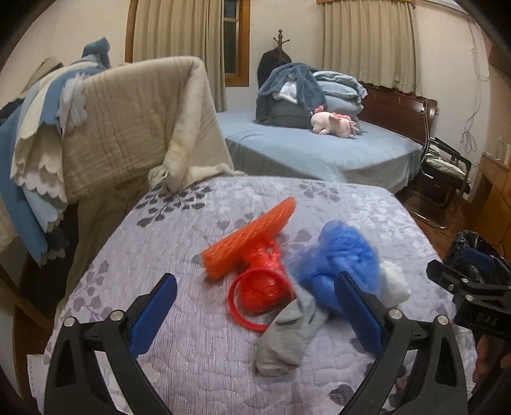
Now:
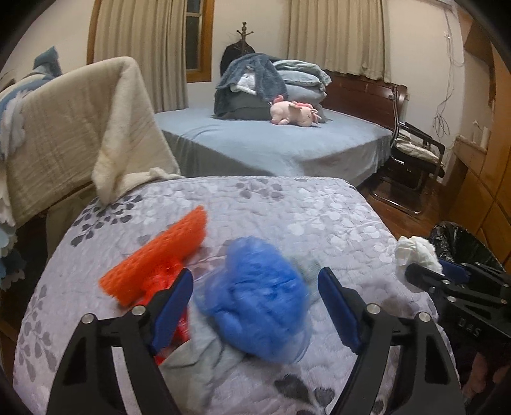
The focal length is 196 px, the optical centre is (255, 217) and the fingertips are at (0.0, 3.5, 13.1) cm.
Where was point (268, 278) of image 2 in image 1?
[356, 249]
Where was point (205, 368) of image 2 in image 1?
[304, 325]
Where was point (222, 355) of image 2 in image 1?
[314, 314]
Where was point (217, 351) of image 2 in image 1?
[313, 311]
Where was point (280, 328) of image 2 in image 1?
[364, 285]
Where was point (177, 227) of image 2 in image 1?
[276, 211]
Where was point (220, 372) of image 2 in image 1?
[313, 329]
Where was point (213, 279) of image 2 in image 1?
[310, 252]
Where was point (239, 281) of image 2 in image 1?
[336, 250]
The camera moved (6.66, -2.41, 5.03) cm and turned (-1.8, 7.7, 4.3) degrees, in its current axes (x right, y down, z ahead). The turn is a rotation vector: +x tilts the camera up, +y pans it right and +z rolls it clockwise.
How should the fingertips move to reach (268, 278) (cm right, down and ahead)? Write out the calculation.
Same point in image 1: (356, 249)
Lens distortion: too large to triangulate
Depth ≈ 13.1 cm
Right of the camera = (x − centre x) × depth ÷ focal length = (268 − 255) × 13.1 ÷ 196 = 0.9 cm
Down from the camera = (y − centre y) × depth ÷ focal length = (278 − 217) × 13.1 ÷ 196 = 4.1 cm
Offset = (right, down, depth) − fingertips = (0.9, 4.1, 13.1) − (0.0, 3.5, 13.1) = (0.9, 0.6, 0.0) cm
Is that point where the fingertips would close? yes
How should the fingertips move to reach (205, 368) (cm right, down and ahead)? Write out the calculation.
Same point in image 1: (304, 325)
Lens distortion: too large to triangulate
Depth ≈ 11.1 cm
Right of the camera ≈ -3.7 cm
Down from the camera ≈ 11.3 cm
Offset = (right, down, depth) − fingertips = (-3.7, 11.3, 11.1) − (0.0, 3.5, 13.1) = (-3.7, 7.8, -2.0) cm
Is that point where the fingertips would close? no
